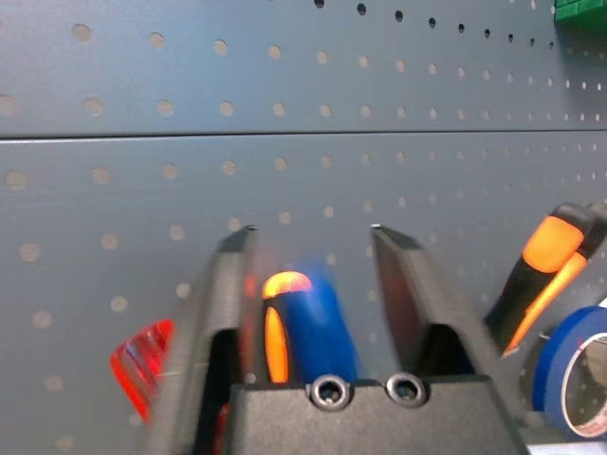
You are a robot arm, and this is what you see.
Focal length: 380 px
Checking: how far is point column 285, row 261 from my camera right now, in centimetres? Answer: 17.7 cm
If I drew a straight line from point column 229, row 344 to point column 243, row 76, how long would it be, in centimetres? Answer: 12.1 cm
Point column 412, row 296 is how far from the camera, in centimetres? Answer: 9.4 cm
the depth at point column 88, row 160, in centimetres? Answer: 13.7 cm
What's the depth of point column 33, row 352 in this frame, in centimetres? Answer: 13.7 cm
Is distance camera to point column 229, row 344 smaller than 20 cm? (yes/no) Answer: yes
How far off is point column 285, row 261 from point column 412, row 296, in centimetres? Answer: 9.0 cm
